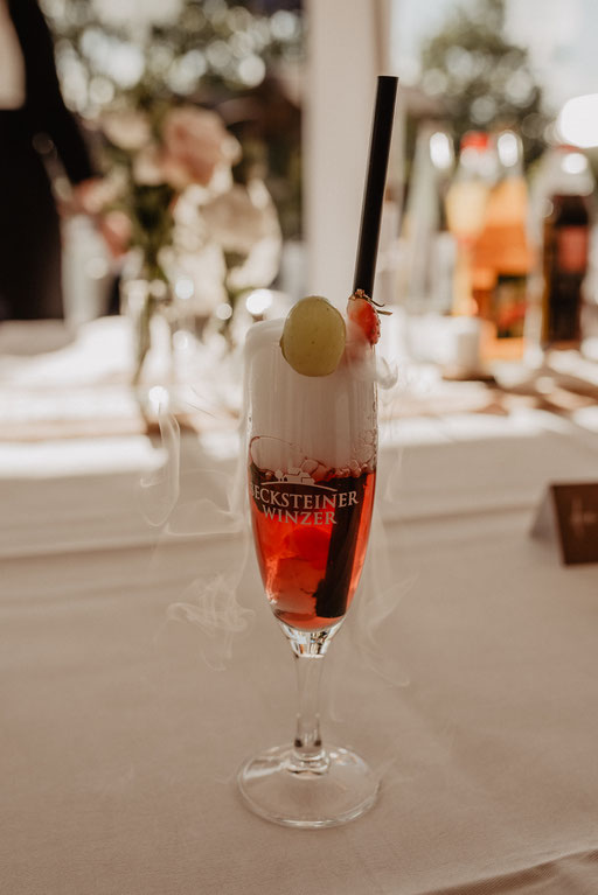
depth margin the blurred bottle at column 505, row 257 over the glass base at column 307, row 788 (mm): 803
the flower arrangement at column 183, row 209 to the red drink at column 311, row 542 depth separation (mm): 783
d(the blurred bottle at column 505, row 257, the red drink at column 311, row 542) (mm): 870
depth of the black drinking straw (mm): 550
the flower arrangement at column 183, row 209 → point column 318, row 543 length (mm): 841
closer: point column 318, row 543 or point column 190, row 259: point column 318, row 543
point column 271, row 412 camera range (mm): 547
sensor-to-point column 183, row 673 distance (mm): 654
